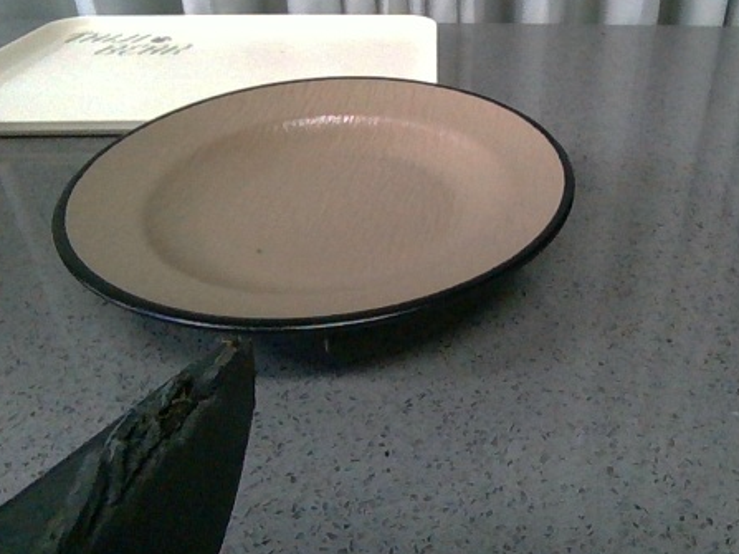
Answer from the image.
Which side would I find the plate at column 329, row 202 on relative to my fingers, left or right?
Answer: left
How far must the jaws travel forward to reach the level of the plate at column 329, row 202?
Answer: approx. 0.215m
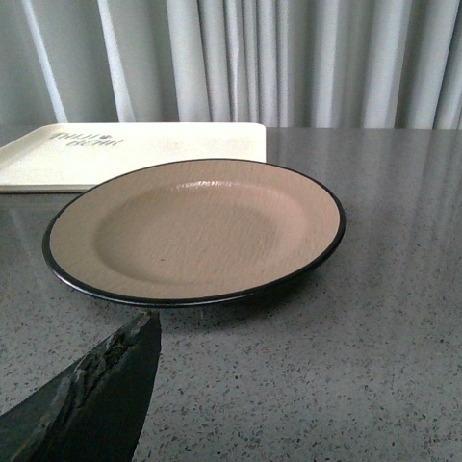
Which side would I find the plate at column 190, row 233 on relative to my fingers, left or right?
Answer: left
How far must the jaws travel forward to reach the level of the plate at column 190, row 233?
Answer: approx. 0.213m
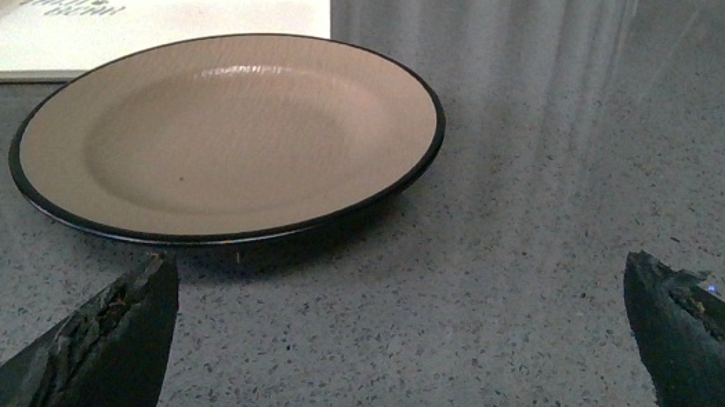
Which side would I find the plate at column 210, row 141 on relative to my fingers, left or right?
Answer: left
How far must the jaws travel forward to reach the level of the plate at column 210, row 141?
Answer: approx. 0.212m
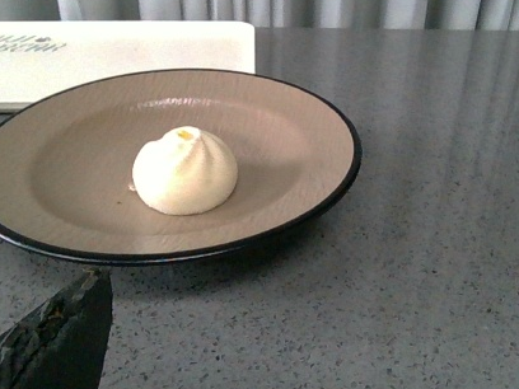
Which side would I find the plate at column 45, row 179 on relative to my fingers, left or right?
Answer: left
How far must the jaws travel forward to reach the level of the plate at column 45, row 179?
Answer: approx. 0.180m
